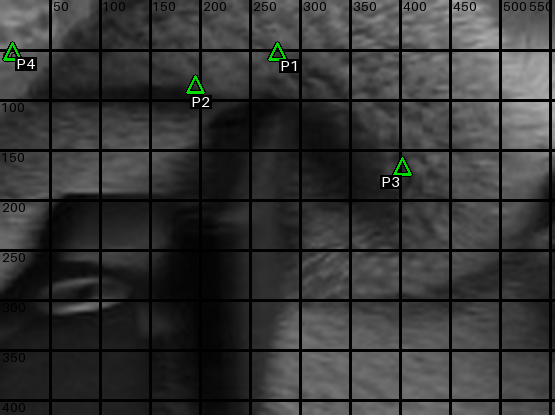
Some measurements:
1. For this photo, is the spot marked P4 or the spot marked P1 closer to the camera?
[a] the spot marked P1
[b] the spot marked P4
[b]
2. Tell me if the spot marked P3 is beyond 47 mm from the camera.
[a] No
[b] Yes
[b]
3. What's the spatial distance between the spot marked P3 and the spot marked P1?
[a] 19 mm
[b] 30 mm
[a]
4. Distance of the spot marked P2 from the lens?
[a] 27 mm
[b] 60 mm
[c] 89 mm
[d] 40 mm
[c]
